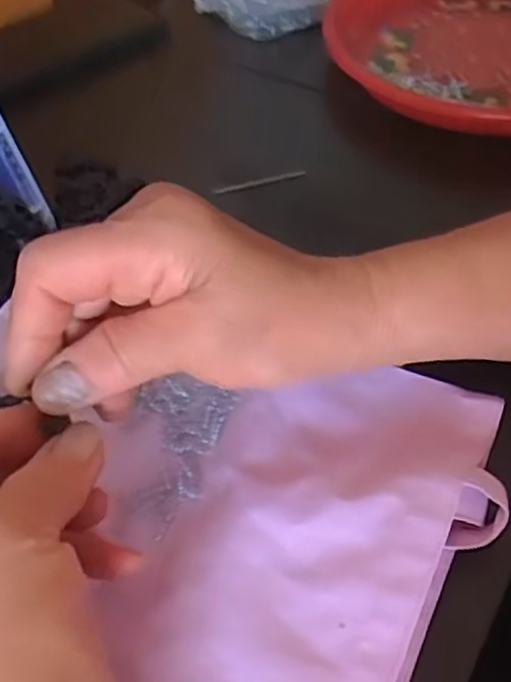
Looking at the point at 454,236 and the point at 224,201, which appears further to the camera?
the point at 224,201

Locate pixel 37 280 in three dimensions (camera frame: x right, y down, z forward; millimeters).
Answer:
(-67, -19, 234)

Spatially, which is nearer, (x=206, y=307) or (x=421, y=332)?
(x=206, y=307)

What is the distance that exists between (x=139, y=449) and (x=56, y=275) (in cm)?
11.8

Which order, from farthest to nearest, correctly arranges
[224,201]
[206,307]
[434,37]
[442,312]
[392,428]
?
1. [434,37]
2. [224,201]
3. [392,428]
4. [442,312]
5. [206,307]

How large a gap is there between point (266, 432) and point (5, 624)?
0.490 ft

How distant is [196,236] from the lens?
0.226 m

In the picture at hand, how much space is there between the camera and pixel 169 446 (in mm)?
326

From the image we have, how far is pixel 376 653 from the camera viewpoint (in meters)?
0.242

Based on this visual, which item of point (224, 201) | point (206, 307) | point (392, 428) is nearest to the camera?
point (206, 307)

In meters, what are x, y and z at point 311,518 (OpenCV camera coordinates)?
(0.022, 0.069, 0.276)

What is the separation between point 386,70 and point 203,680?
0.419m

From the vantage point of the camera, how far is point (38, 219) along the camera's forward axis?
401mm

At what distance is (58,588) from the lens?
7.65 inches

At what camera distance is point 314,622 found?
9.95 inches

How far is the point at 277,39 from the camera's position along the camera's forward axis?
0.561 meters

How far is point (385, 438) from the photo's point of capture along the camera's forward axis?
307mm

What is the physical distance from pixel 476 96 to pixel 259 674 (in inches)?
15.58

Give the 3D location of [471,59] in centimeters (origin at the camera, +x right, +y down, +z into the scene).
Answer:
(15.8, -20.5, 50.9)

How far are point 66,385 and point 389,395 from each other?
147mm

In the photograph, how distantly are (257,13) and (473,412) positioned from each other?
0.367 metres

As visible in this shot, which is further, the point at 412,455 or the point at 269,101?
the point at 269,101

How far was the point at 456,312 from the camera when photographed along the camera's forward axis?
27.4 cm
